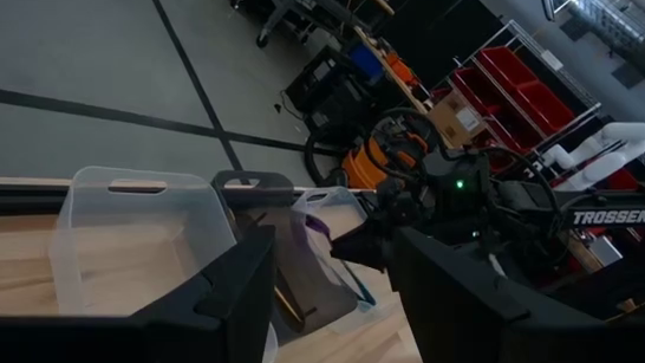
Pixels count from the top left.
Of the point at (487, 213) and the point at (216, 84), the camera is farther from the point at (216, 84).
Out of the point at (161, 25) and the point at (644, 129), closest to the camera is the point at (644, 129).
The point at (487, 213) lies at a distance from the point at (644, 129) of about one hundred ninety-five centimetres.
Between the point at (63, 296) and the point at (547, 94), the lens is nearest to the point at (63, 296).
Judging by eye, the point at (489, 37) is three hundred seventy-six centimetres from the camera.
Measured point to point, the point at (489, 37) and the point at (63, 296) are four hundred nineteen centimetres apart.
